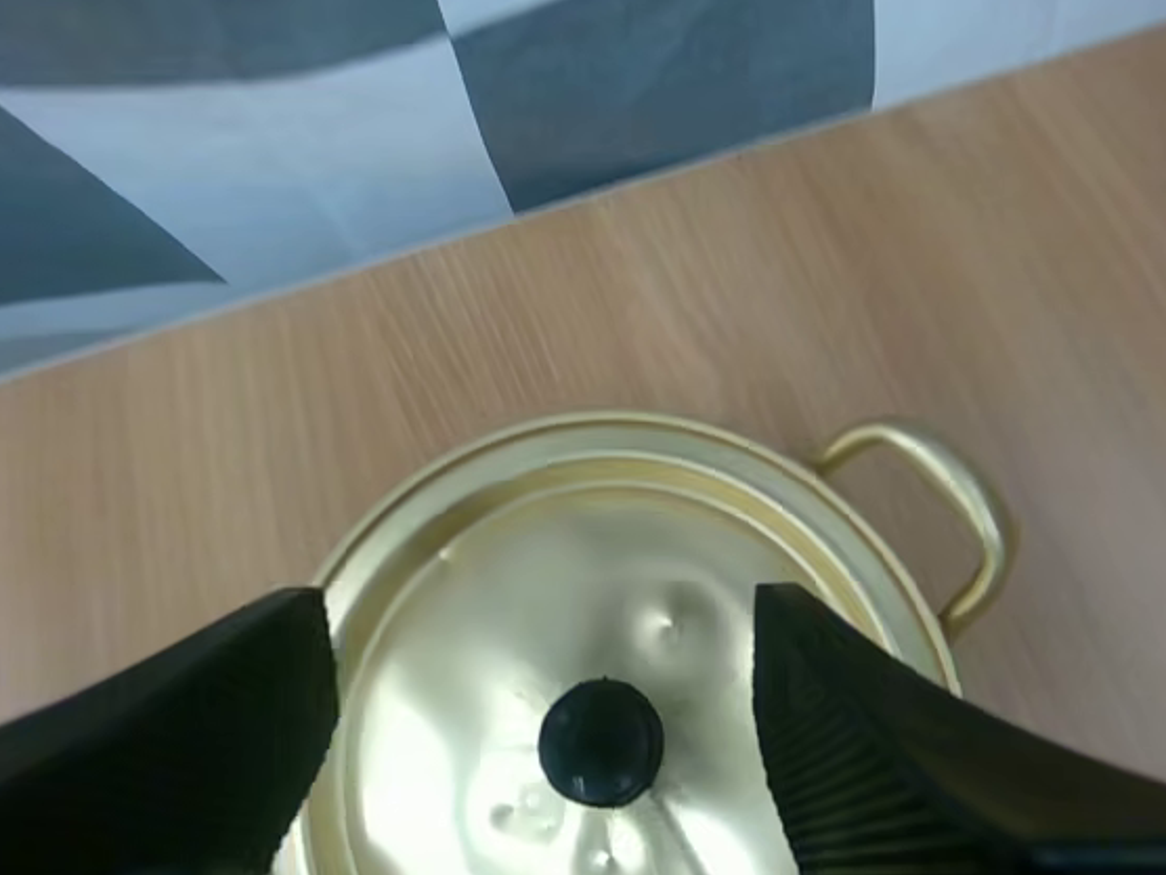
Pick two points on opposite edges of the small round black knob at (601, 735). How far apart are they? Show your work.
Actual span ≈ 2.6 cm
Edges: (601, 678), (601, 806)
Apparent span = 806 - 678 = 128 px
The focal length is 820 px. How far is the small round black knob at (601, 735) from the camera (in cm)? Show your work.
Depth = focal length * actual span / apparent span = 820 * 2.6 / 128 = 16.7 cm
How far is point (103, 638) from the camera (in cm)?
28.1
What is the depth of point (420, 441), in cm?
29.9
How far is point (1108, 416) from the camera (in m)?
0.285
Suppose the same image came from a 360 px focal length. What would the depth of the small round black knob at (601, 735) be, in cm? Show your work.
Depth = focal length * actual span / apparent span = 360 * 2.6 / 128 = 7.3 cm
